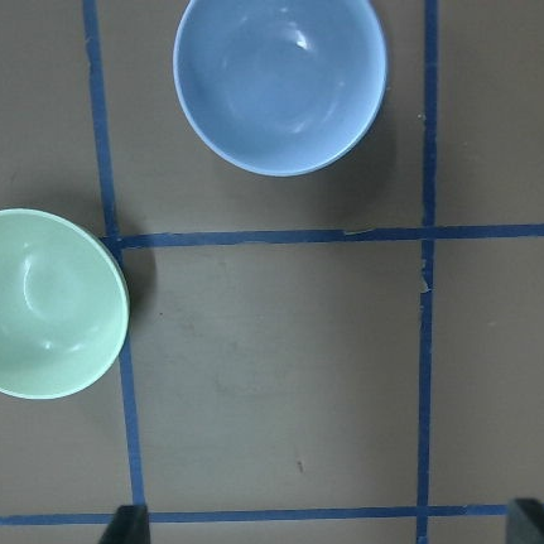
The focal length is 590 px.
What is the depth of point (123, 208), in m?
0.444
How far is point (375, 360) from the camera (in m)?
0.470
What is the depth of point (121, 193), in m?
0.441
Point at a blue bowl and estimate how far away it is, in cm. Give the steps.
Location: (279, 78)
Edges: (177, 87), (384, 87)
Span in pixels = 384 - 177 = 207 px
Real span ≈ 13.2 cm
Depth = focal length · real span / span in pixels = 590 · 13.2 / 207 = 37.6 cm
